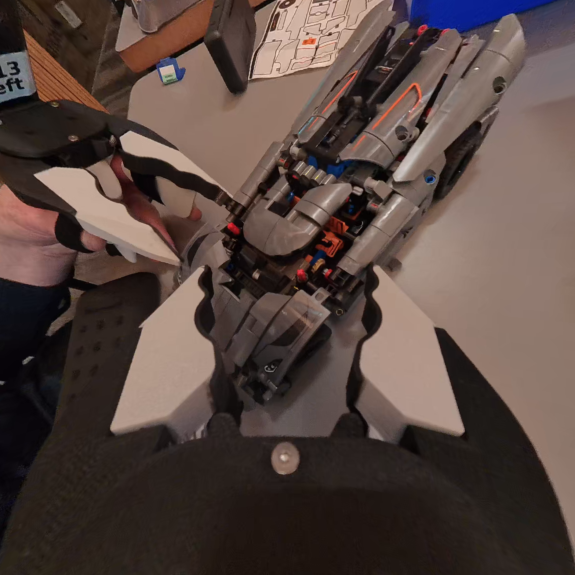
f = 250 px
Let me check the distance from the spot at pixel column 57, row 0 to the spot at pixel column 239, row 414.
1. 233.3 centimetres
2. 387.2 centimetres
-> 2
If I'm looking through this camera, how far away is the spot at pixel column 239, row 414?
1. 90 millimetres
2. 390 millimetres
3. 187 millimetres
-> 3
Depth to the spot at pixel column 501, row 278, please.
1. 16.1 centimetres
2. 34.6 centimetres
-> 1
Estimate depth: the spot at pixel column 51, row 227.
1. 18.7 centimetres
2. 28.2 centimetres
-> 1
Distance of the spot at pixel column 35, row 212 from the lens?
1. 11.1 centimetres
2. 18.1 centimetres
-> 2
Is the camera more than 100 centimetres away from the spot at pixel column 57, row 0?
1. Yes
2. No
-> 1
